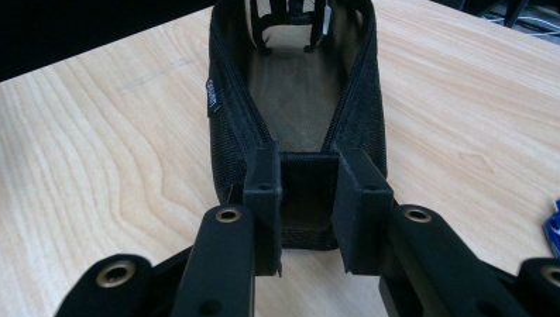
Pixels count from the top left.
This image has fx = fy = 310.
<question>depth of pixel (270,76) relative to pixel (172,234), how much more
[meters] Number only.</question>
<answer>0.080</answer>
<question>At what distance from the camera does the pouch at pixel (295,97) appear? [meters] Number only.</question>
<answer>0.231</answer>
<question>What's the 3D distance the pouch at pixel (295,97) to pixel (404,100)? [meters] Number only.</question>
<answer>0.085</answer>
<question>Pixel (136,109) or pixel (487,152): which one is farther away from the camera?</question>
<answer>pixel (136,109)</answer>
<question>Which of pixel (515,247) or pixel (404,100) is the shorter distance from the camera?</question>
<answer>pixel (515,247)</answer>
